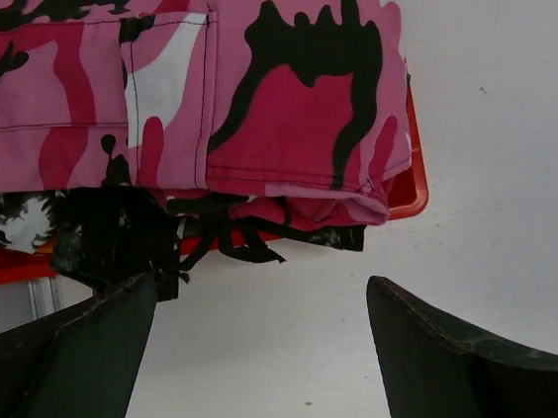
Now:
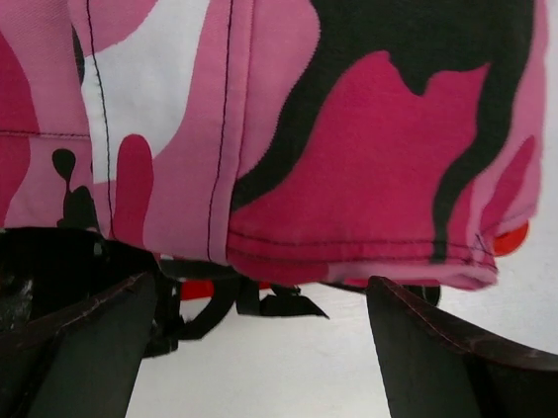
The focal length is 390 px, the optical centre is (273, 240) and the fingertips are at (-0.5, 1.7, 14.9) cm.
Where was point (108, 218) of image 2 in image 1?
[135, 169]
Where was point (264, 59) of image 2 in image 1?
[223, 71]
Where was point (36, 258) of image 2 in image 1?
[83, 214]
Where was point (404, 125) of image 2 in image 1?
[303, 108]
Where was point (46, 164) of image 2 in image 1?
[97, 144]
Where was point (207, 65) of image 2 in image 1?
[193, 75]
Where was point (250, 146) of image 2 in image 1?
[217, 117]
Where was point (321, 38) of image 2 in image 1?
[252, 59]
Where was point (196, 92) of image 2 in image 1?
[187, 90]
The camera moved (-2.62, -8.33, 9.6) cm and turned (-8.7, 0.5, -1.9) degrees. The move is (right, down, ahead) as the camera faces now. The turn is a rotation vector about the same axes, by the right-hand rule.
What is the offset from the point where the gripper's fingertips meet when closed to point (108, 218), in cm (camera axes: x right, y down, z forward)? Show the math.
Match in image 1: (135, 169)
Lens distortion: small
Without the rotation = (135, 169) rotated by (8.7, -0.5, 1.9) degrees = (129, 100)
Parallax in y = 100 - 218 = -118 px
Pixels from centre = 100 - 240 = -140 px
Depth = (focal length × move down - pixels from centre × move ahead) / parallax = (390 × (-8.33) - (-140) × 9.6) / (-118) = (-3248.7 - (-1344)) / (-118) = -1904.7 / (-118) = 16.1 cm
Right of the camera = (x - centre x) × depth / focal length = (108 - 273) × 16.1 / 390 = -6.8 cm
Down from the camera = (y - centre y) × depth / focal length = (218 - 240) × 16.1 / 390 = -0.9 cm
Offset = (right, down, depth) - fingertips = (-6.8, -0.9, 16.1) - (-0.5, 1.7, 14.9) = (-6.3, -2.6, 1.2) cm
Between the fingers? no
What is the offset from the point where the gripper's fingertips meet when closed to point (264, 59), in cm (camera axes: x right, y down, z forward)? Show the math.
Match in image 1: (223, 71)
Lens distortion: small
Without the rotation = (223, 71) rotated by (8.7, -0.5, 1.9) degrees = (222, -7)
Parallax in y = -7 - 59 = -66 px
Pixels from centre = -7 - 240 = -247 px
Depth = (focal length × move down - pixels from centre × move ahead) / parallax = (390 × (-8.33) - (-247) × 9.6) / (-66) = (-3248.7 - (-2371.2)) / (-66) = -877.5 / (-66) = 13.3 cm
Right of the camera = (x - centre x) × depth / focal length = (264 - 273) × 13.3 / 390 = -0.3 cm
Down from the camera = (y - centre y) × depth / focal length = (59 - 240) × 13.3 / 390 = -6.2 cm
Offset = (right, down, depth) - fingertips = (-0.3, -6.2, 13.3) - (-0.5, 1.7, 14.9) = (0.2, -7.9, -1.6) cm
Between the fingers? no
